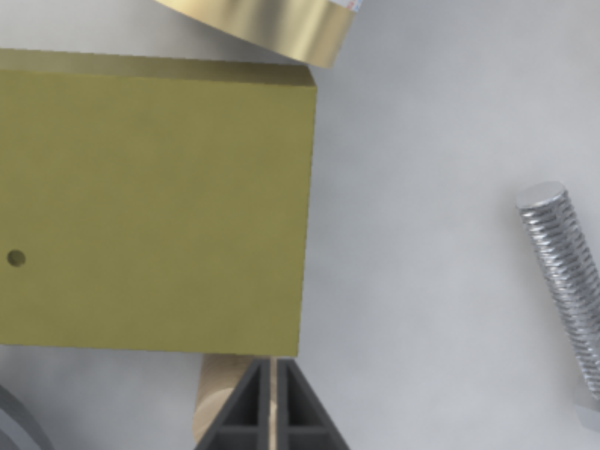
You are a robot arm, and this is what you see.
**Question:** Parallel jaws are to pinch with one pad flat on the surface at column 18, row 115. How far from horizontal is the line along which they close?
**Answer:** 90 degrees.

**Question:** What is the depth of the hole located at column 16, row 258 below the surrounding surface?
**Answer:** 0.003 m.

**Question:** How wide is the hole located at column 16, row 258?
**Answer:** 0.005 m.

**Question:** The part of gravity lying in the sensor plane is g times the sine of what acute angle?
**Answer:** 18 degrees.

